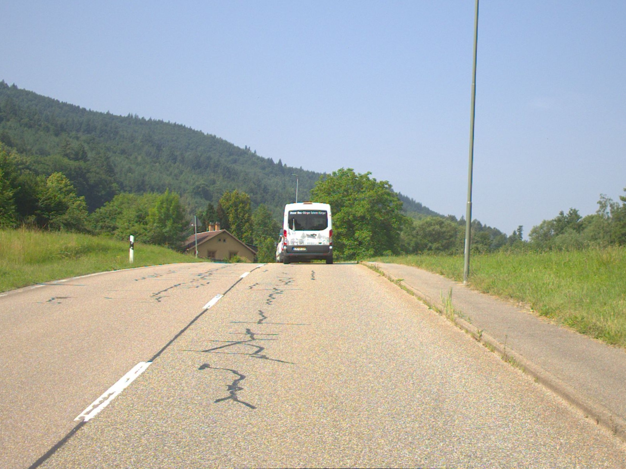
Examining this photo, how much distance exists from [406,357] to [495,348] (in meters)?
1.50

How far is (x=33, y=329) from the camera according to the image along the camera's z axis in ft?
56.6

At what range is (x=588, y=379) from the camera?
1212 centimetres

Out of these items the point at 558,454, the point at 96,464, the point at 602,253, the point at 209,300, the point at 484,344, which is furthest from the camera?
the point at 602,253

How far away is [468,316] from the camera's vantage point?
19516 millimetres

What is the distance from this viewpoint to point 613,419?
9745mm

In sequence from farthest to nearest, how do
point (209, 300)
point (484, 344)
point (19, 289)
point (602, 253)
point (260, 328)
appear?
point (602, 253) → point (19, 289) → point (209, 300) → point (260, 328) → point (484, 344)

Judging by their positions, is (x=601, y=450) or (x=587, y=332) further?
(x=587, y=332)

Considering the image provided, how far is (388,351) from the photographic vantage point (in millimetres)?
15325

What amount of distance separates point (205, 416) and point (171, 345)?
5.46 m

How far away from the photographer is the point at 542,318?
64.6 feet

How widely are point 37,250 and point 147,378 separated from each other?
82.7 ft

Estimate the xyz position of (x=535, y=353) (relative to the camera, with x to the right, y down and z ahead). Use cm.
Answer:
(237, 127, 1428)

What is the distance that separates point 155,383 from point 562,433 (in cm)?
404

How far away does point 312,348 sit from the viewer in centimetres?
1542

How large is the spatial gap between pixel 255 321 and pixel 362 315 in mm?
2297

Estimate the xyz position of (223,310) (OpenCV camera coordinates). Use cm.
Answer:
(-143, 120, 2136)

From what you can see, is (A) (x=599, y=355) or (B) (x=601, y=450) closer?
(B) (x=601, y=450)

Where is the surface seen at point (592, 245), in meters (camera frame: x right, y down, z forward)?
(6.44, 0.24, 30.78)

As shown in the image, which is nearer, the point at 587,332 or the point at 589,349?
the point at 589,349

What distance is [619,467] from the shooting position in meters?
8.24

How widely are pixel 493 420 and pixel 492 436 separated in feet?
2.47

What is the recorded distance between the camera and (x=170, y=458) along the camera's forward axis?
8.51 metres
